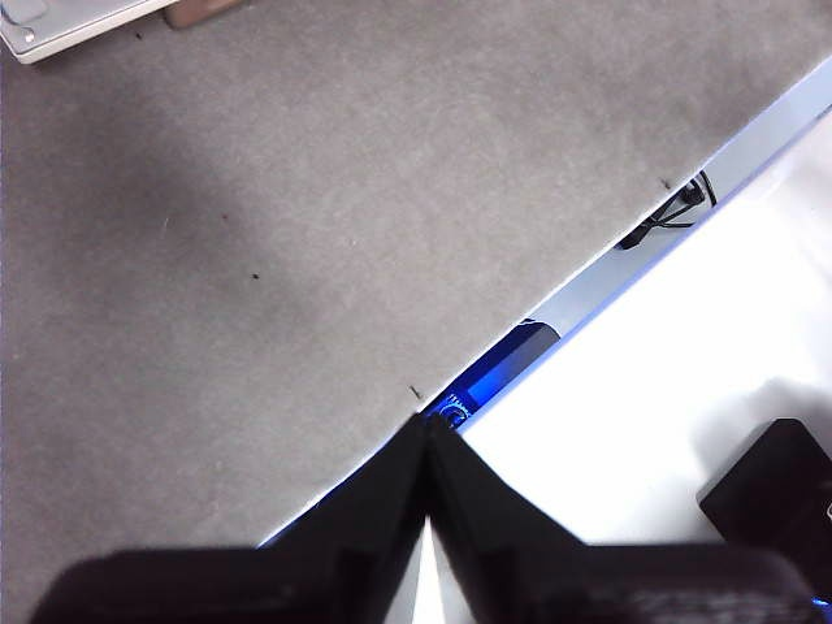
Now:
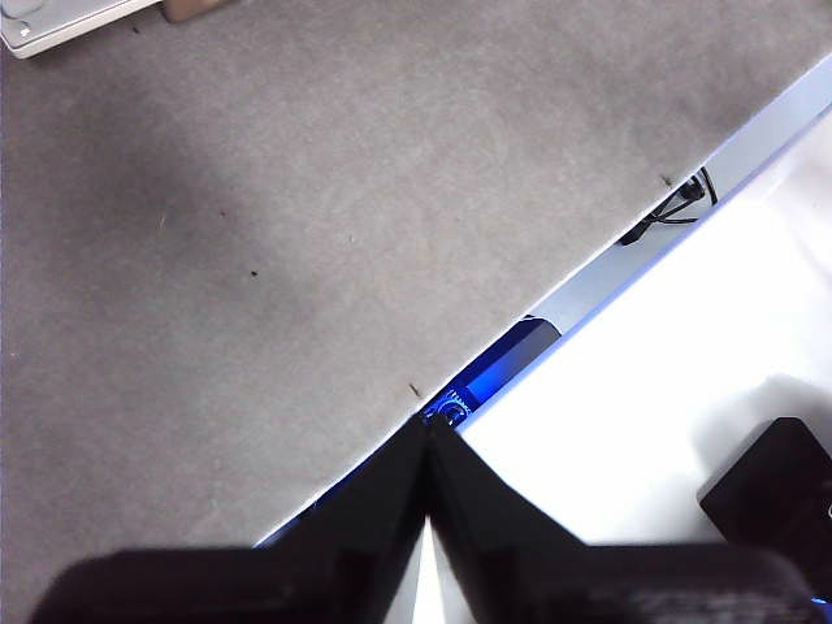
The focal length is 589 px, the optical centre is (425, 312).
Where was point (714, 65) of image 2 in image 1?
[712, 69]
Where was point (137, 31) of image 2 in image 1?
[139, 37]
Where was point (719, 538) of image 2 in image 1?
[718, 539]
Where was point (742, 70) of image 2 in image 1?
[741, 74]
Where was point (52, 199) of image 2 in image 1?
[56, 203]
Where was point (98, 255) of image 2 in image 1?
[100, 258]
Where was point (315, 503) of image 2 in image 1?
[316, 505]
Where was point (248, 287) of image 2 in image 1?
[250, 290]
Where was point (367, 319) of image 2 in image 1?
[367, 321]
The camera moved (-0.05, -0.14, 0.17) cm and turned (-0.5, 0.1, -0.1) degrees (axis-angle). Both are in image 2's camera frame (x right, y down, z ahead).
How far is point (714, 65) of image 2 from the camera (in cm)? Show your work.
Match in image 1: (712, 69)
Lens distortion: small
With the camera's turn undone = (712, 69) rotated by (0.5, -0.1, 0.1) degrees = (712, 64)
Shift in x = 712 - 714 = -2 px, too small to triangulate
Depth by eye: about 41.1 cm
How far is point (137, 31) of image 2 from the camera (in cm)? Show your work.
Match in image 1: (139, 37)
Lens distortion: small
With the camera's turn undone = (139, 37) rotated by (0.5, -0.1, 0.1) degrees = (137, 30)
Shift in y = 30 - 31 = -1 px, too small to triangulate
Depth by eye: about 32.0 cm
